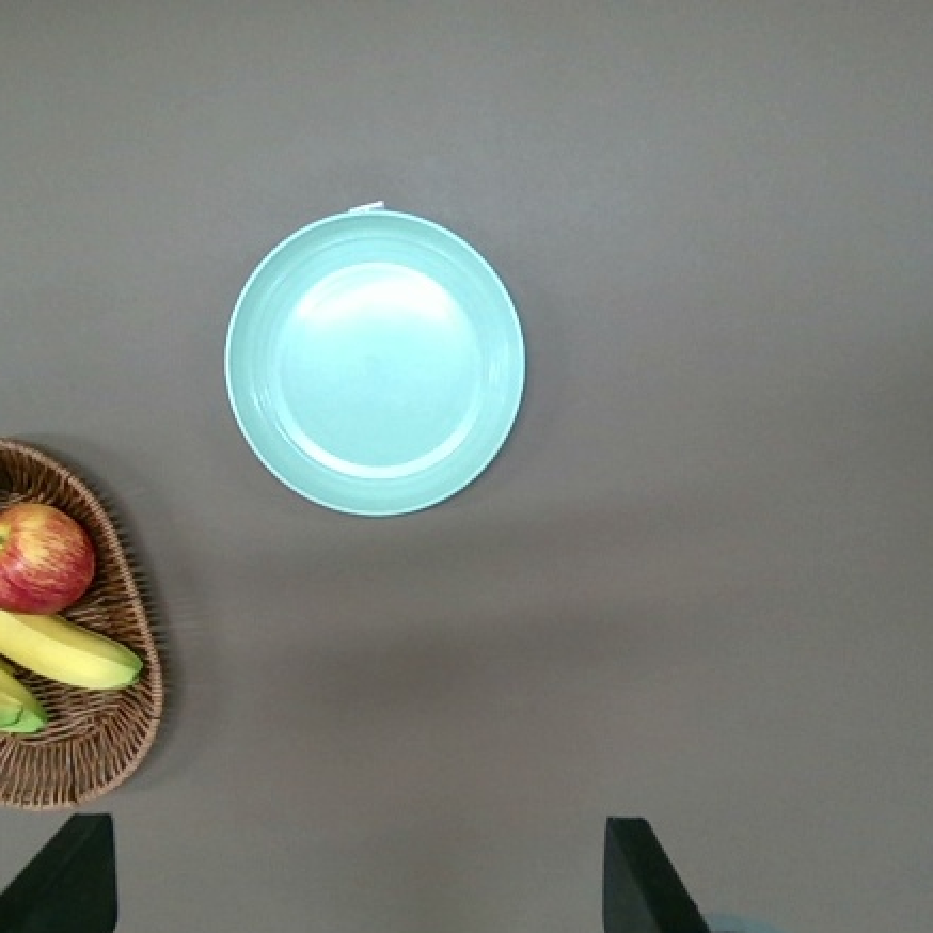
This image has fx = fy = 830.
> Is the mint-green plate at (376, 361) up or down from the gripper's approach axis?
up
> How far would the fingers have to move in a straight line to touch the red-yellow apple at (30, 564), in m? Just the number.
0.441
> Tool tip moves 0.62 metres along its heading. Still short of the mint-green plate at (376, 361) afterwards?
No
